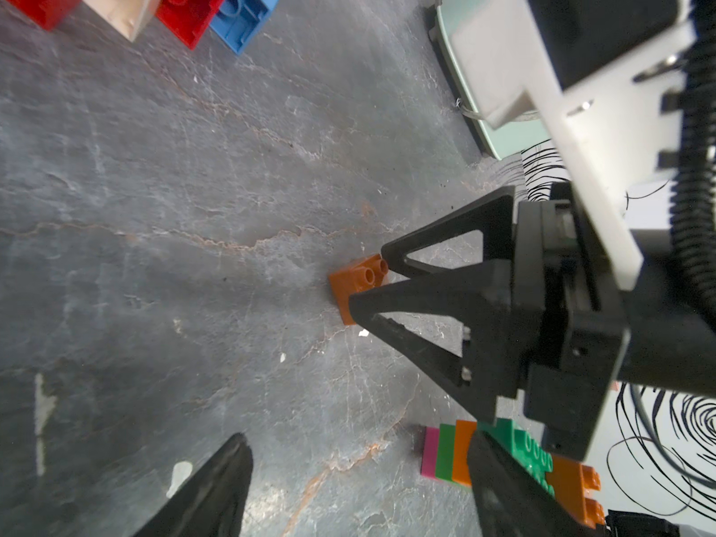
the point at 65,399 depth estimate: 0.087 m
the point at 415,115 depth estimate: 0.312 m
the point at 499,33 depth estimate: 0.082 m
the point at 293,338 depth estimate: 0.152 m
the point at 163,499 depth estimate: 0.101 m
